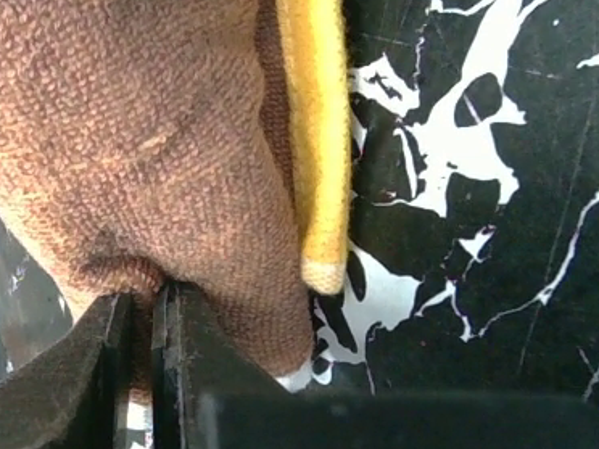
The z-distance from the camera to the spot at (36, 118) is 0.102 metres.
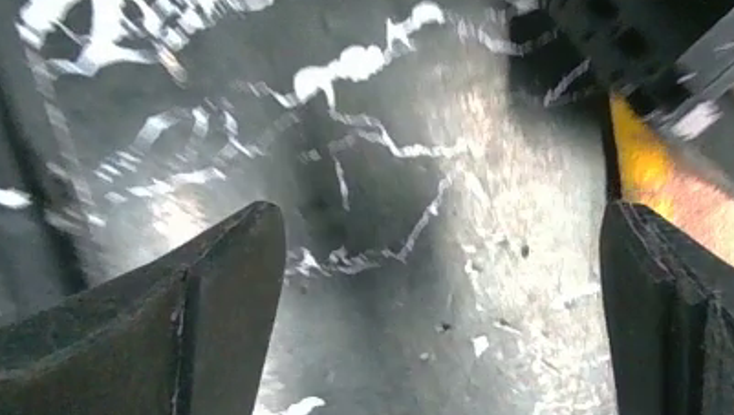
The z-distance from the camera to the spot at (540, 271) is 0.256 metres.
